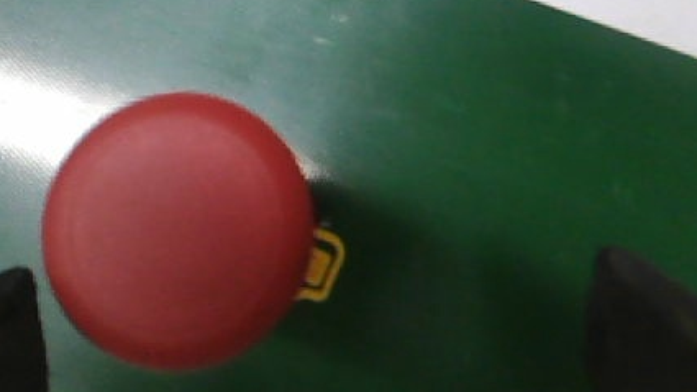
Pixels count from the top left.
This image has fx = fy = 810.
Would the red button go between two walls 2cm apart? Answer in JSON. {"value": false}
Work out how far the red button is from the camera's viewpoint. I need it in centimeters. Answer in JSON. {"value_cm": 10.3}
